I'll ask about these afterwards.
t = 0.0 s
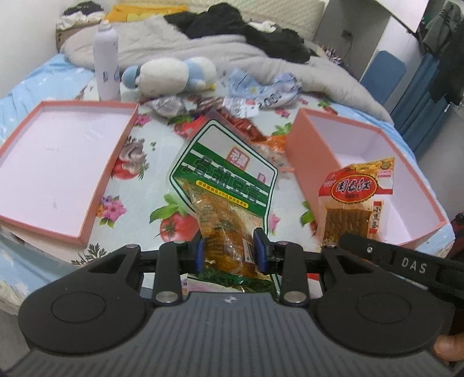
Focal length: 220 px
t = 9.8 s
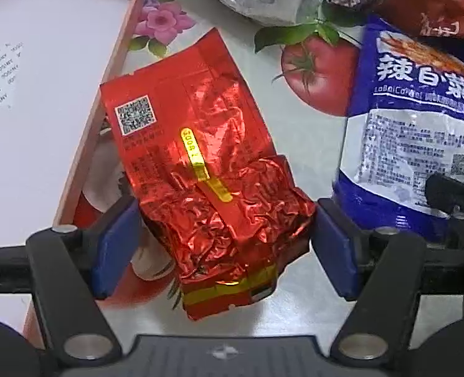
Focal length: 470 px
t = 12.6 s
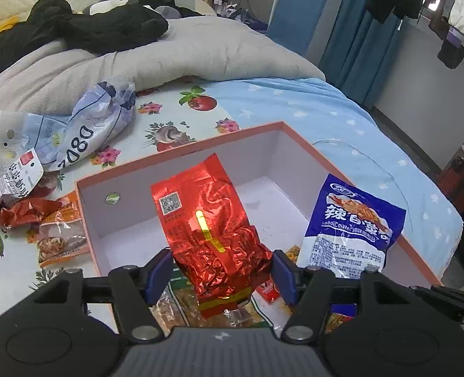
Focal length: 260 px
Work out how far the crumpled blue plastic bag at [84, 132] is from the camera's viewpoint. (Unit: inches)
15.5
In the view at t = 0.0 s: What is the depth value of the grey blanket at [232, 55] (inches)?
25.6
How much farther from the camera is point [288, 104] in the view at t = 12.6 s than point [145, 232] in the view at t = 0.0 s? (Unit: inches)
13.7
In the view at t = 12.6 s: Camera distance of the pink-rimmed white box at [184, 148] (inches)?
12.4
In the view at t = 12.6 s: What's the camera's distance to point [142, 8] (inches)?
27.4
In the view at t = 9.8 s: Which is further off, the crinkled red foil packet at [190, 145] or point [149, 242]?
point [149, 242]
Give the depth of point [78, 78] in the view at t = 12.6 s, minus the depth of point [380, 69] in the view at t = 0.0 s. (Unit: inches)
-34.8
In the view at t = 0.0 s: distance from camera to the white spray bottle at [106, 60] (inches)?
14.2
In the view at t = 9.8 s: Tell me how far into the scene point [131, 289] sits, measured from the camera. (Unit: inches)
8.2
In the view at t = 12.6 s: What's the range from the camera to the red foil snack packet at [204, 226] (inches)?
6.0
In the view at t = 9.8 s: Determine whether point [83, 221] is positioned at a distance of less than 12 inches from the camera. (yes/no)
Yes
